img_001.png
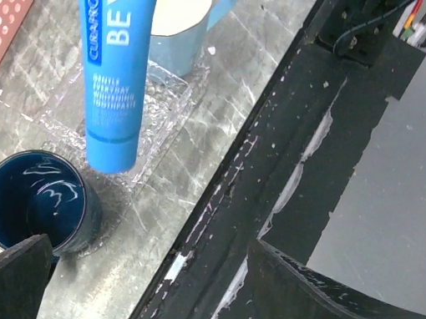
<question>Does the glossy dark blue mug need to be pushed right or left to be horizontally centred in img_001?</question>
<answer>Right.</answer>
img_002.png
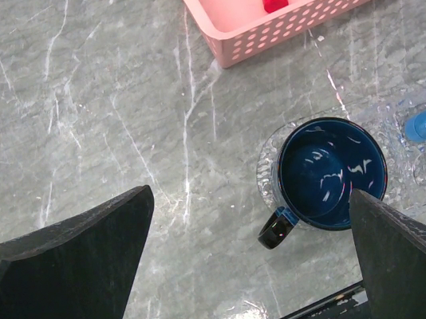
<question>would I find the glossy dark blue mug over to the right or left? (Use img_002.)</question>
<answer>Right.</answer>
